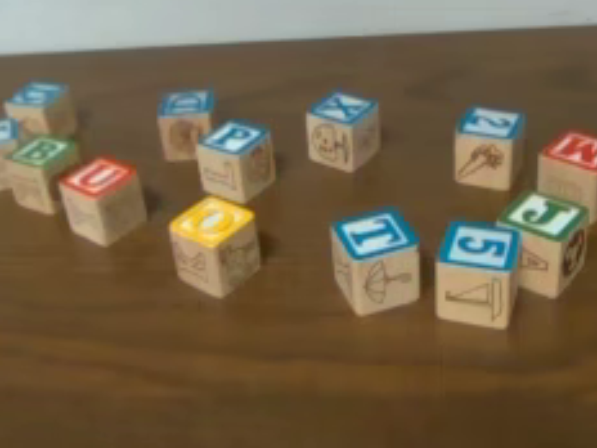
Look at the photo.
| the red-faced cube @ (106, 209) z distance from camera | 41.4 centimeters |
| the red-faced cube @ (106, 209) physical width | 3.9 centimeters |
